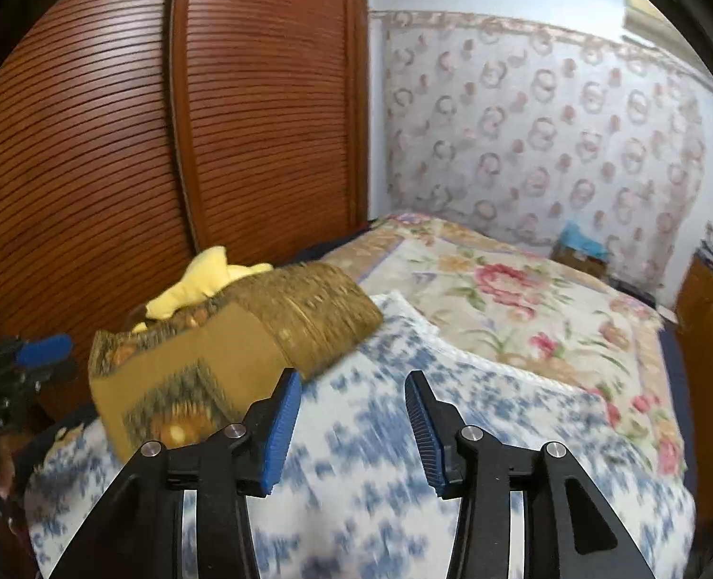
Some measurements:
How far is it from the floral quilt @ (527, 299) over to the slatted wooden wardrobe @ (123, 152)?
(A) 1.257 m
(B) 0.644 m
(C) 0.169 m
(D) 0.330 m
Answer:
A
I want to know how far the slatted wooden wardrobe @ (123, 152) is from the camera.
(A) 0.476 m
(B) 1.021 m
(C) 0.222 m
(D) 0.103 m
Answer:
A
Determine whether the cloth @ (227, 346) or the spot at pixel (562, 434) is closer to the camera.
(A) the cloth @ (227, 346)
(B) the spot at pixel (562, 434)
Answer:
A
Let me know the depth of the floral quilt @ (527, 299).
(A) 0.385 m
(B) 0.581 m
(C) 0.879 m
Answer:
C
What's the camera depth reading for the blue-flowered cover @ (408, 460)?
(A) 0.047 m
(B) 0.101 m
(C) 0.217 m
(D) 0.022 m
Answer:
C
Estimate the depth separation of the spot at pixel (336, 255) relative to the spot at pixel (154, 427).
(A) 0.453 m
(B) 0.794 m
Answer:
B
Estimate how far from the lens the spot at pixel (411, 272) is.
(A) 0.468 m
(B) 0.994 m
Answer:
B
Taking depth into account, what's the distance between the spot at pixel (225, 134) and the spot at pixel (154, 427)?
(A) 0.746 m
(B) 1.408 m
Answer:
A
